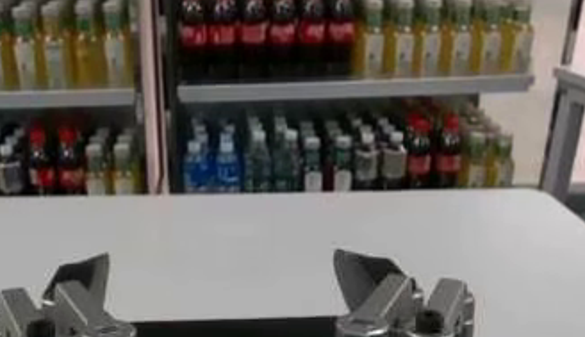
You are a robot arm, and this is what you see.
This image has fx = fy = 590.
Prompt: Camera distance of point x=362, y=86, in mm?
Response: About 1450 mm.

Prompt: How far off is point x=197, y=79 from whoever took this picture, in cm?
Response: About 142.5 cm.

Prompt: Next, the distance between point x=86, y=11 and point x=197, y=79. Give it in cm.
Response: About 30.5 cm.

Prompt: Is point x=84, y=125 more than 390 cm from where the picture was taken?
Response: No.

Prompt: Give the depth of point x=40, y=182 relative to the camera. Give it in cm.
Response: About 144.3 cm.

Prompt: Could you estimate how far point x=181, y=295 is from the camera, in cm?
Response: About 46.0 cm.

